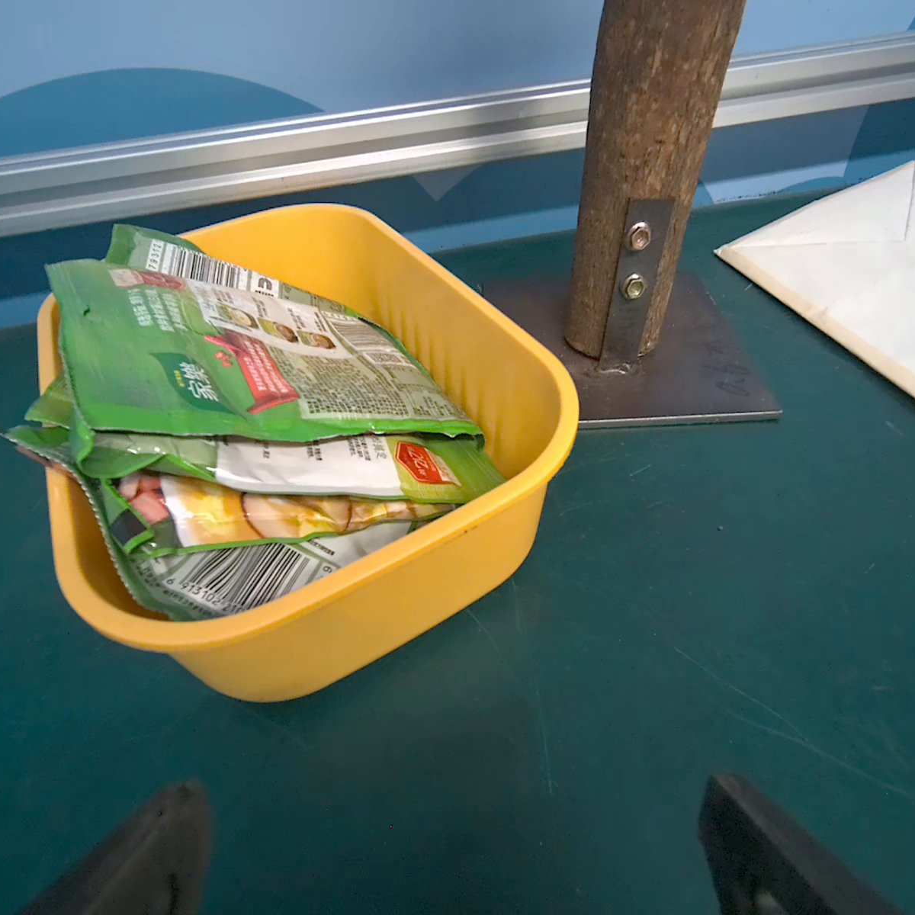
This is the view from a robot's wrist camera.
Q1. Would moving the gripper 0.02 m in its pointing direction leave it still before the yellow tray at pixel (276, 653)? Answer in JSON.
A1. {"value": true}

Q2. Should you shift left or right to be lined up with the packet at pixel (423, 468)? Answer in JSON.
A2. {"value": "left"}

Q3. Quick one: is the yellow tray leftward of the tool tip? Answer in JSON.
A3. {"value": true}

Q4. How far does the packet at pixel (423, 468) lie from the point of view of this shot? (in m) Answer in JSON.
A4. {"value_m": 0.18}

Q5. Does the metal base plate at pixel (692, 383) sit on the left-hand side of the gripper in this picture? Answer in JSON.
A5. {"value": false}

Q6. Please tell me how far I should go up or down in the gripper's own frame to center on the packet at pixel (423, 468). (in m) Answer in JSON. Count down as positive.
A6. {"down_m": -0.01}

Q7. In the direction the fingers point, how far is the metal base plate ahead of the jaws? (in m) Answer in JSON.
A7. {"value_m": 0.19}

